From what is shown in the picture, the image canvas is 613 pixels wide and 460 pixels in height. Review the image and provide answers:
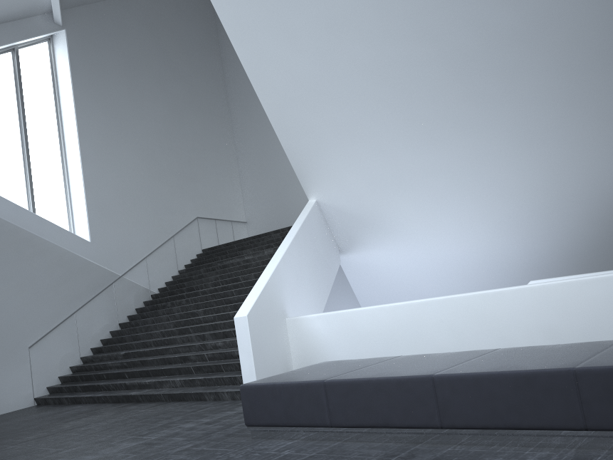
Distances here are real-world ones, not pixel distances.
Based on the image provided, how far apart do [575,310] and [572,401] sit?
12.9 ft

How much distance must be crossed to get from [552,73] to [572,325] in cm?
372

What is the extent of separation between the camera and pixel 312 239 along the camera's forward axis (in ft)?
46.9

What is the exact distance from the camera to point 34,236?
14.6 metres

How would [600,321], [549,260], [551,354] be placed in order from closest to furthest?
[551,354] → [600,321] → [549,260]

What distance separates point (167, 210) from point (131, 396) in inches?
357

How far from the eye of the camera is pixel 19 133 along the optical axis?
610 inches

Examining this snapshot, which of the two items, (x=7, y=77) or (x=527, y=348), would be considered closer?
(x=527, y=348)

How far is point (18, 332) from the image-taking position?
44.9 feet

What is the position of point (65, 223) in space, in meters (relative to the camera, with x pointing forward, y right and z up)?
(16.40, -6.32, 0.18)

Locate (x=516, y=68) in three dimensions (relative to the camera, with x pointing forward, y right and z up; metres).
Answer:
(9.59, 3.16, 2.44)

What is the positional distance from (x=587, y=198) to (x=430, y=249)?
4.29m

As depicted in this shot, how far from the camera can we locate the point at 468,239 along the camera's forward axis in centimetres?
1384

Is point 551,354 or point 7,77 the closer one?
point 551,354

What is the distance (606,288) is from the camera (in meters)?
7.95

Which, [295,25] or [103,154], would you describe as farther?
[103,154]

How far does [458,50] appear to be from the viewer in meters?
9.80

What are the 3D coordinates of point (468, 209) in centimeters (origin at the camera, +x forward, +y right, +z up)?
(1297, 330, 41)

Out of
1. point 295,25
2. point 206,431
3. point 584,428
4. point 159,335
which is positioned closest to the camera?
point 584,428

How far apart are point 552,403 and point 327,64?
7.99m

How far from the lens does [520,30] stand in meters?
9.03

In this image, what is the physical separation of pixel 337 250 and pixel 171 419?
8.53 metres

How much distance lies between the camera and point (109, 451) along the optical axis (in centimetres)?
713
